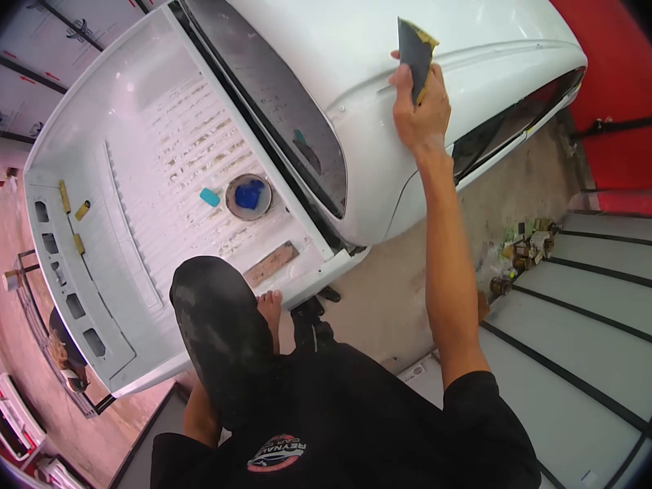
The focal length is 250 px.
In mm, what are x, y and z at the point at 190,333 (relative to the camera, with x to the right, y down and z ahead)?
(-188, 123, 296)

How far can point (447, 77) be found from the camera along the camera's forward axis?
1.013 ft

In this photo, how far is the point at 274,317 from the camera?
2.408 feet

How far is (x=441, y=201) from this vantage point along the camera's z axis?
0.297 m

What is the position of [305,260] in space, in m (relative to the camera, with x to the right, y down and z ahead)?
(-0.078, 0.059, 0.948)

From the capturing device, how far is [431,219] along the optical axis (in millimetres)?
317

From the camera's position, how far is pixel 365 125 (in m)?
0.332

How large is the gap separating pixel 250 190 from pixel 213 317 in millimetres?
901

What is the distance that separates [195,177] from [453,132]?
3.998 ft

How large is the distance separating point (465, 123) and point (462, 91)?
6.0 centimetres

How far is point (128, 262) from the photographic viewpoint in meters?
1.134

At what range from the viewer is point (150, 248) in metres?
1.160

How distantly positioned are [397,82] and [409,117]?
4.6cm

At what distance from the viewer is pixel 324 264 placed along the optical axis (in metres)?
0.763

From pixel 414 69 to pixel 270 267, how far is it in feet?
2.742

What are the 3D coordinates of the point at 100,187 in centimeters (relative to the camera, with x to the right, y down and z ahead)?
(-141.0, -36.7, 106.5)

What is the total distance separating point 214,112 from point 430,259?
4.406 feet

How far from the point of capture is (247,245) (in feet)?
3.941
